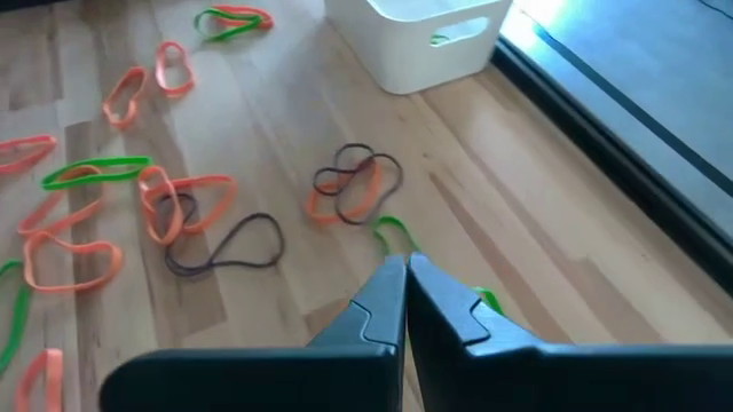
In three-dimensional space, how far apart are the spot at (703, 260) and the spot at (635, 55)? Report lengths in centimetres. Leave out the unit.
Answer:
204.9
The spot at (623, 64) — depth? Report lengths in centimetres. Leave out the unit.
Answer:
178.9
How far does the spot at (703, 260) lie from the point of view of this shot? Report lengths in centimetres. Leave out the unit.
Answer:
26.8
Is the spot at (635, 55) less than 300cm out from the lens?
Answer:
Yes.
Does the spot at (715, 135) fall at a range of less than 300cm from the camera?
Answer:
Yes.
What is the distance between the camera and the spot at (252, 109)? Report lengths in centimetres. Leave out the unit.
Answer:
34.4
